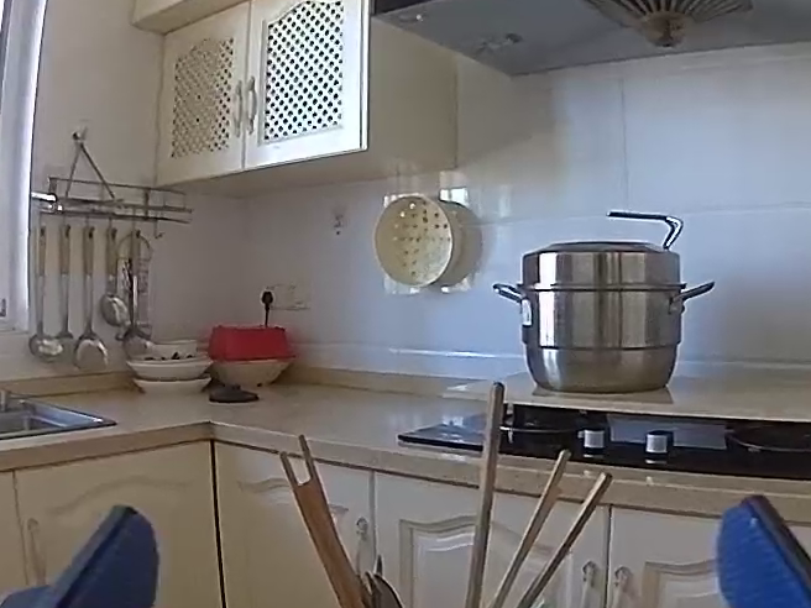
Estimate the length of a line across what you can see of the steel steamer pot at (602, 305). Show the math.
Real span ~ 28.7 cm
Opposite edges: (525, 352), (680, 280)
Span in pixels = sqrt((680 - 525)**2 + (352 - 280)**2) = 171 px
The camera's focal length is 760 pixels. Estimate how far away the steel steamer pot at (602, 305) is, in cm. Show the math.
Depth = focal length * real span / span in pixels = 760 * 28.7 / 171 = 127.6 cm
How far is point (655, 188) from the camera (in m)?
1.518
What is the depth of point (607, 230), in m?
1.579
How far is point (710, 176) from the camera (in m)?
1.446
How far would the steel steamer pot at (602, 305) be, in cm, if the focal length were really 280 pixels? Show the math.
Depth = focal length * real span / span in pixels = 280 * 28.7 / 171 = 47.0 cm
